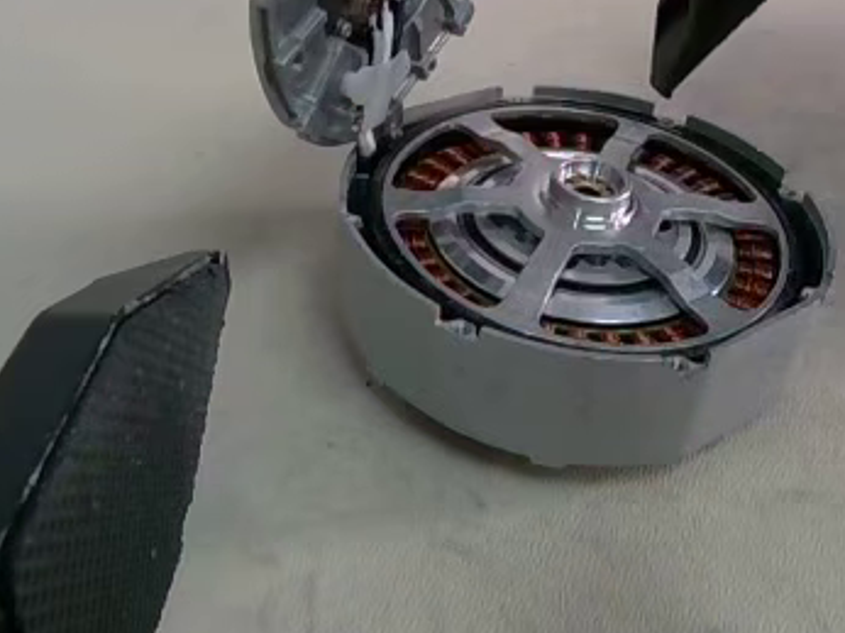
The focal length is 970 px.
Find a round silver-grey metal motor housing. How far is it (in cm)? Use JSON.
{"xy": [582, 277], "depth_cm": 15.7}
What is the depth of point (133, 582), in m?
0.075
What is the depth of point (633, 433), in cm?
14.1
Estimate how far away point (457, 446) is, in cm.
15.3
